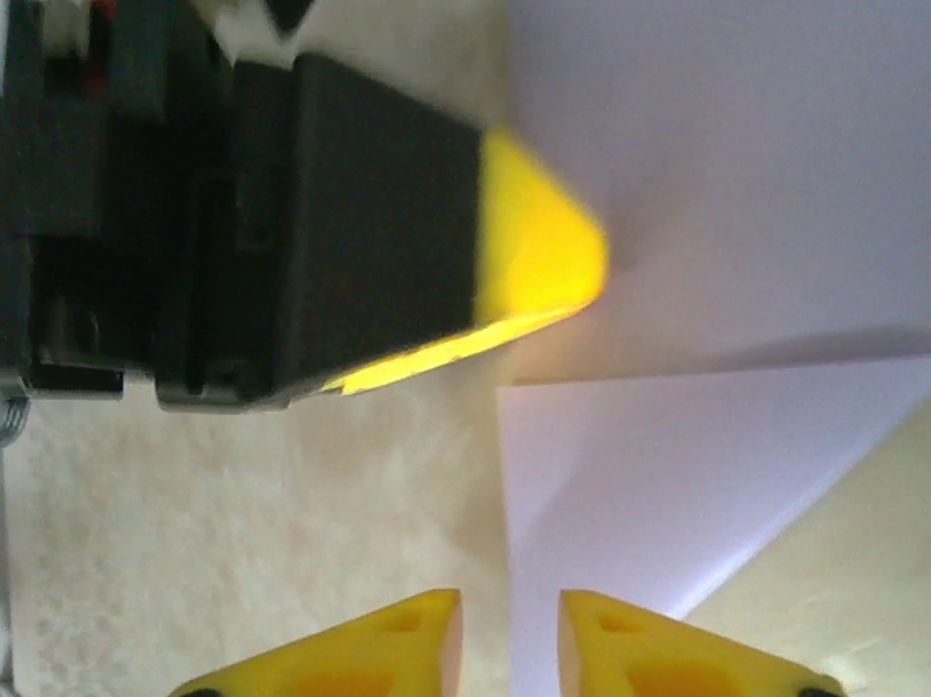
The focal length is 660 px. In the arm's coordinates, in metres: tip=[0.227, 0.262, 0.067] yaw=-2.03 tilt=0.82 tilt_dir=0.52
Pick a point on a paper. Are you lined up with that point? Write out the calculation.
Paper: pixel (757, 126)
Where the gripper would land, going straight down: (704, 532)
Offset right in the picture: about 0.011 m
Offset up in the picture: about 0.084 m
Picture right, in the arm's axes = (cos(yaw), sin(yaw)) = (cos(-2.03), sin(-2.03)) = (-0.443, -0.896)
Picture up, in the arm's axes = (-sin(yaw), cos(yaw)) = (0.896, -0.443)
Move = offset right * picture right + offset up * picture up = 0.011 * (-0.443, -0.896) + 0.084 * (0.896, -0.443) = (0.070, -0.047) m
New position = tip + move = (0.227, 0.262) + (0.070, -0.047) = (0.297, 0.215) m
Distance to move = sqrt(0.070^2 + (-0.047)^2) = 0.084 m
Lined up (within 0.02 m)? 0.084 >= 0.02, so no
